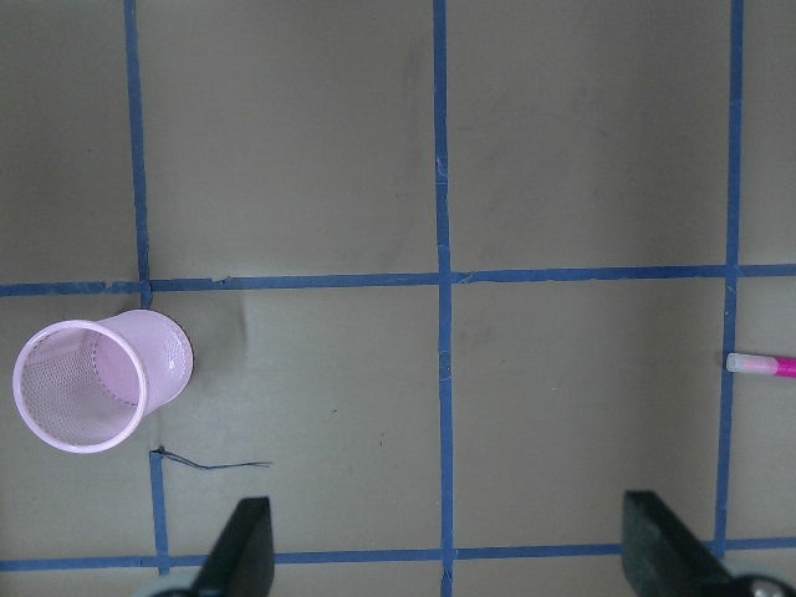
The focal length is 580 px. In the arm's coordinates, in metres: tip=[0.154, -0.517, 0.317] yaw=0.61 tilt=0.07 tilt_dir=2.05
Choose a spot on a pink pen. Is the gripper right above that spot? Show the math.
Pink pen: pixel (739, 363)
Spot straight below the gripper: (413, 353)
Error right in the image ≈ 0.270 m
Error up in the image ≈ -0.015 m
Image right, in the arm's axes = (cos(yaw), sin(yaw)) = (cos(0.61), sin(0.61)) = (0.820, 0.573)
Image up, in the arm's axes = (-sin(yaw), cos(yaw)) = (-0.573, 0.820)
Move = error right × image right + error up × image up = 0.270 × (0.820, 0.573) + (-0.015) × (-0.573, 0.820) = (0.230, 0.142) m
Goal = tip + move = (0.154, -0.517) + (0.230, 0.142) = (0.384, -0.375) m
Distance to move = √(0.230² + 0.142²) = 0.270 m
Lined up (within 0.02 m)? 0.270 ≥ 0.02, so no
